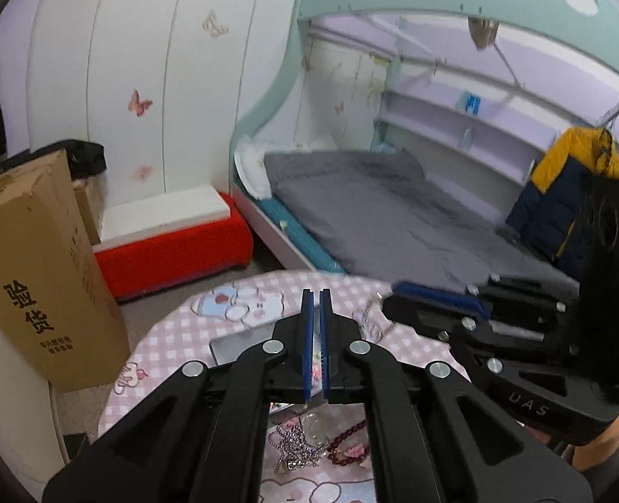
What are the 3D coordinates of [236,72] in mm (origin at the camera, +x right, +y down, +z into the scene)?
(-373, -880, 1020)

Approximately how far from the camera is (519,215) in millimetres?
956

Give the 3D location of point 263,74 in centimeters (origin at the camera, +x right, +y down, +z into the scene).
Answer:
(-25.1, -91.7, 110.3)

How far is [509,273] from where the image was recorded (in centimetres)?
81.6

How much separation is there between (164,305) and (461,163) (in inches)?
74.61

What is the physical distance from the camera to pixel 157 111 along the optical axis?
3.009 ft

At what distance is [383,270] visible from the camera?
80.5 centimetres

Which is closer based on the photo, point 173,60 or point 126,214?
point 173,60

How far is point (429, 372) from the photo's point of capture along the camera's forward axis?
0.065 m

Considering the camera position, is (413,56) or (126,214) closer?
(126,214)

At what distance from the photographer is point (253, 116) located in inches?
47.77

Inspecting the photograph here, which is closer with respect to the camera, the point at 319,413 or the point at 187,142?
the point at 319,413

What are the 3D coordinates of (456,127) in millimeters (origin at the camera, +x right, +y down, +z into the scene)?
(928, -769, 1299)

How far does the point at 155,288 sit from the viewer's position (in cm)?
106.4

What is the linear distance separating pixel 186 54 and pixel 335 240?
1.082 m

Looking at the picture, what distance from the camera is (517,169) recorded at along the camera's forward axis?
1061 millimetres

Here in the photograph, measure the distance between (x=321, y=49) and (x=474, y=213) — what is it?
131.3 centimetres

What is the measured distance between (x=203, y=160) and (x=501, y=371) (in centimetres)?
141.8

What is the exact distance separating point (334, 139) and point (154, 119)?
3.801 feet

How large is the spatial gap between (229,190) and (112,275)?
810 mm

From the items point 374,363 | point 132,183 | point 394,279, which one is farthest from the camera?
point 132,183

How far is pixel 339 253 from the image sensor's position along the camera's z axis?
89.2 centimetres

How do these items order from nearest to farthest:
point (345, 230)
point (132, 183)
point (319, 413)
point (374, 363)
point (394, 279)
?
point (374, 363)
point (319, 413)
point (394, 279)
point (345, 230)
point (132, 183)
